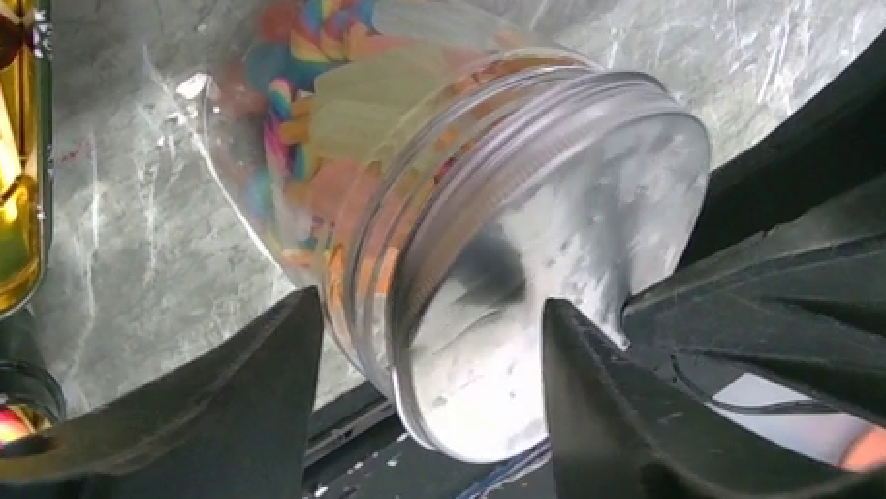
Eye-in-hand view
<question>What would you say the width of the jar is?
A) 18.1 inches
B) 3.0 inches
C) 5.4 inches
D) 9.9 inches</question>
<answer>B</answer>
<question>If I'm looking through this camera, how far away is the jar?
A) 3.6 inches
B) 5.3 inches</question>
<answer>B</answer>
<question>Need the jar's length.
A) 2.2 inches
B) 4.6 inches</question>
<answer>B</answer>
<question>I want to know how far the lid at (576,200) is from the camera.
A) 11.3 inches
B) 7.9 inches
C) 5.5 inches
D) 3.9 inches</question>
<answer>C</answer>
